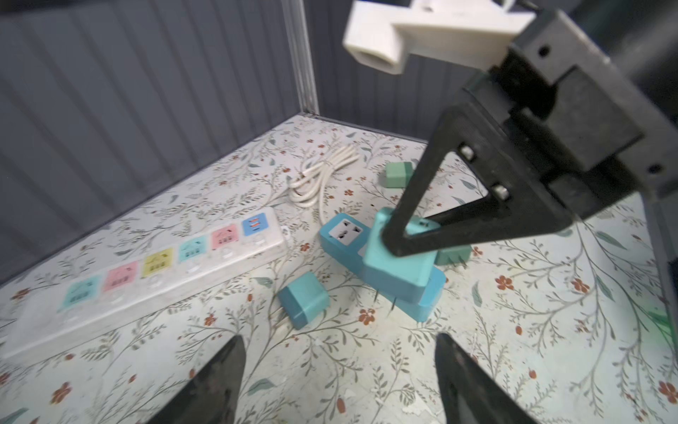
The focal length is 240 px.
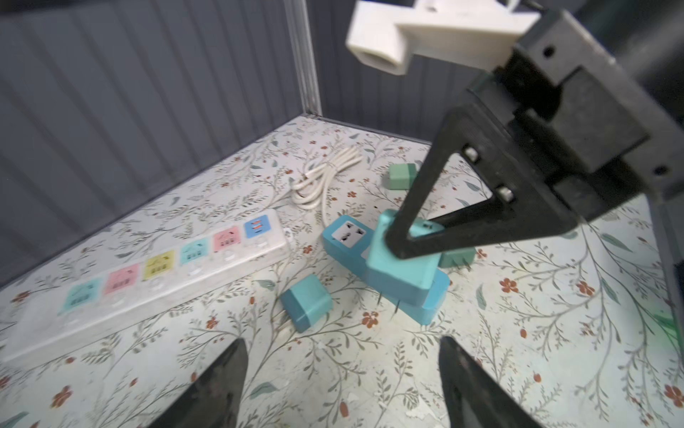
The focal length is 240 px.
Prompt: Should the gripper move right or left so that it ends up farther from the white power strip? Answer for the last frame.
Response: right

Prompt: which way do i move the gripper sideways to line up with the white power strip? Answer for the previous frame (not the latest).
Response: left

